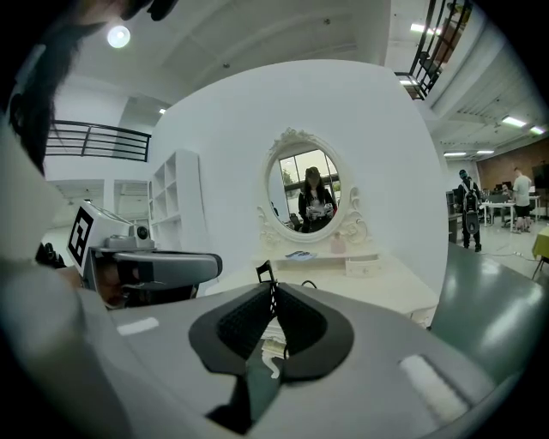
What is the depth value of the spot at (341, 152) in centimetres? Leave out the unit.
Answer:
62.3
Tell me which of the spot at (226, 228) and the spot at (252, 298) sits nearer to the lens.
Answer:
spot at (252, 298)
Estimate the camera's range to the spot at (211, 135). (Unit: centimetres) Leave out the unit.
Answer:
109.8
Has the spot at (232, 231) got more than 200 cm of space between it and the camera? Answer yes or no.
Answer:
no
